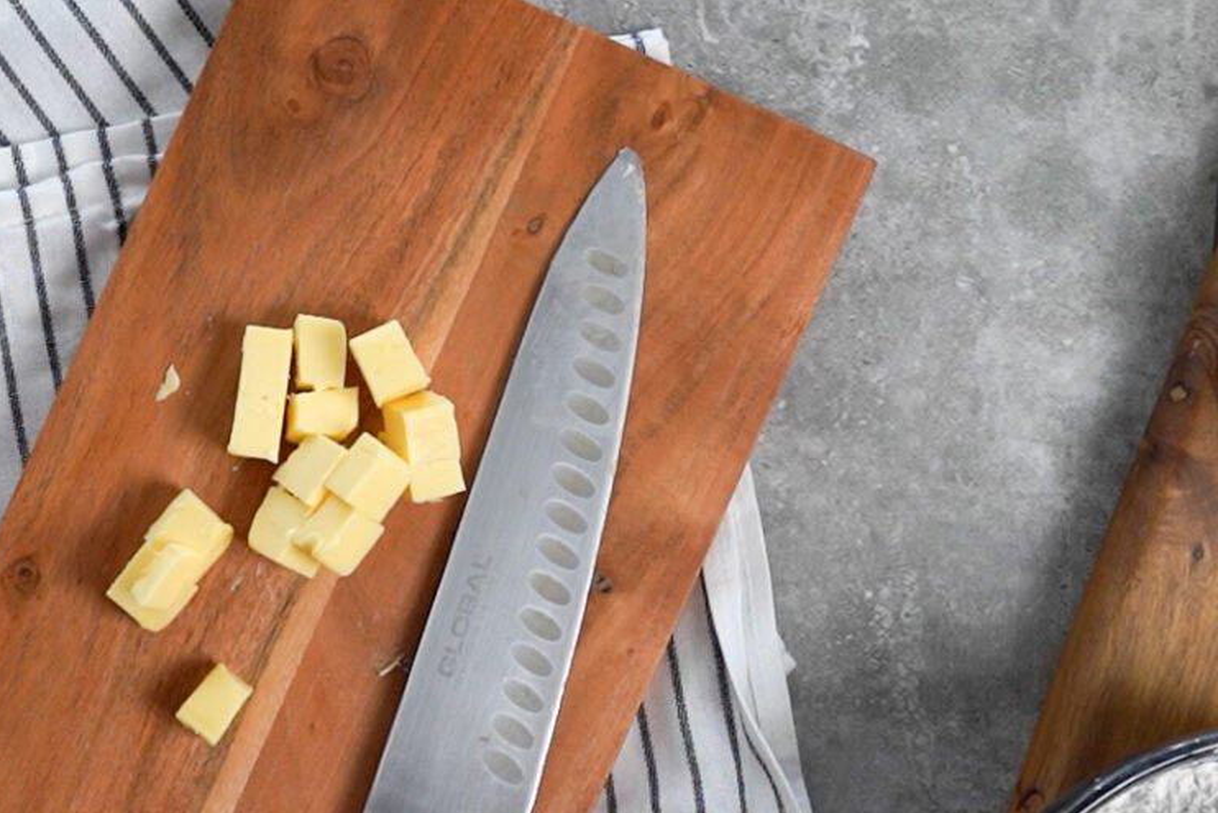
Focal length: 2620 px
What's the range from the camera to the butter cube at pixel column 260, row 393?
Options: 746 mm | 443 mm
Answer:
746 mm
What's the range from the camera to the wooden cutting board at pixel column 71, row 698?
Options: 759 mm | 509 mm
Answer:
759 mm
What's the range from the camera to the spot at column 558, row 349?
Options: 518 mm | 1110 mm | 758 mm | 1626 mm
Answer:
758 mm
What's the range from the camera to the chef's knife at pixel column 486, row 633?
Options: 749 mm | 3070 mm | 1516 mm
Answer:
749 mm
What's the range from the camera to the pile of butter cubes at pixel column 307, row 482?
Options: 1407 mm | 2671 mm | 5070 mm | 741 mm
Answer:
741 mm
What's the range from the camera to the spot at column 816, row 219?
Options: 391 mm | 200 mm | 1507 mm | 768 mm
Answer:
768 mm
